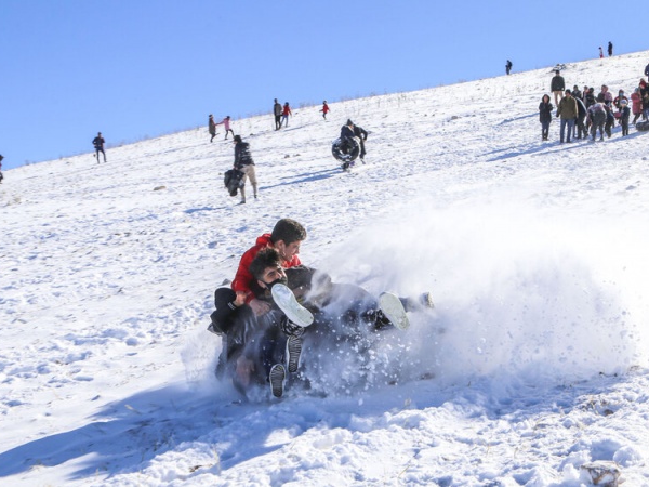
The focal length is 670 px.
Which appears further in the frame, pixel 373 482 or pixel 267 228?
pixel 267 228

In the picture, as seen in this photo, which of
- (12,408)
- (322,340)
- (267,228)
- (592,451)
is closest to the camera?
(592,451)

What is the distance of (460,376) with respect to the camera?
5240 mm

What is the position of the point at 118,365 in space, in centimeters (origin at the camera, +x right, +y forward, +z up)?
(-227, 760, -134)

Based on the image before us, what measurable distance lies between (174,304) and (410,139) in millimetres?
18412

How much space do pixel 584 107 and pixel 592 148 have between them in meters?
2.91

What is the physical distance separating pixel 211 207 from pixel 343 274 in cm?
1208

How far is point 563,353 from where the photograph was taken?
509cm

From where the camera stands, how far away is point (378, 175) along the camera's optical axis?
19441 mm

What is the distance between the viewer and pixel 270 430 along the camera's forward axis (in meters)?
4.77

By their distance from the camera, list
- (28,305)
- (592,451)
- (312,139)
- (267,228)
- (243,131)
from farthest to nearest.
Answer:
(243,131) → (312,139) → (267,228) → (28,305) → (592,451)

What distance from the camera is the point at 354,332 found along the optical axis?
5.33m

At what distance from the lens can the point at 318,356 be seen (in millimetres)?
5342

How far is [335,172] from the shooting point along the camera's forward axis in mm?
21269

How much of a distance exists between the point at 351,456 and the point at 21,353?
570cm

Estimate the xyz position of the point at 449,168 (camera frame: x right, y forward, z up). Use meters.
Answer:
(3.54, 18.92, 2.13)

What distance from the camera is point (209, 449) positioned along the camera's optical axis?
4.63m

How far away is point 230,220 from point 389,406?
11381 mm

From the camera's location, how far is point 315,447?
4.41 meters

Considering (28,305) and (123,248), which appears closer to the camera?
(28,305)

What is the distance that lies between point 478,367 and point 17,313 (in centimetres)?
797

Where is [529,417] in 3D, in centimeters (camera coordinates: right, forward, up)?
(133, 429, -112)

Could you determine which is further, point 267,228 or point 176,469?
point 267,228
